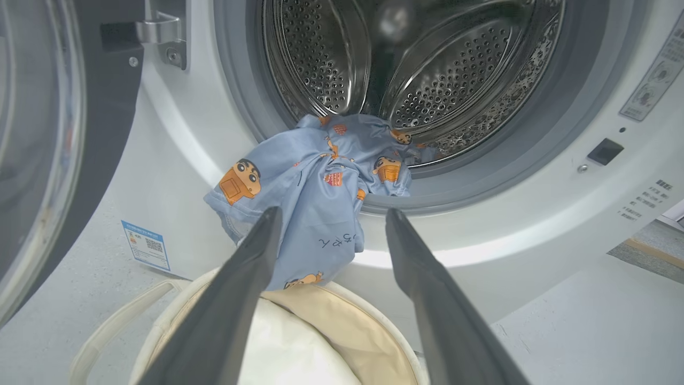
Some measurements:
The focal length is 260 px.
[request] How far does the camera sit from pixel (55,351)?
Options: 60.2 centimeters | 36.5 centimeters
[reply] 36.5 centimeters
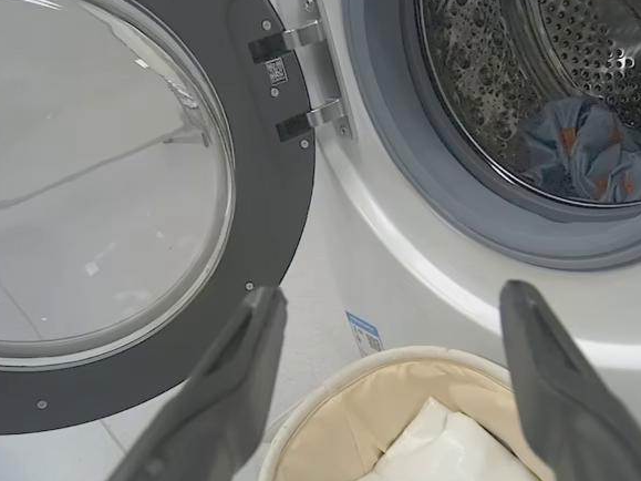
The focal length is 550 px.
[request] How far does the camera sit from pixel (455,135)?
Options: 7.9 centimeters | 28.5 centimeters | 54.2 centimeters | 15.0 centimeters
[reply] 54.2 centimeters
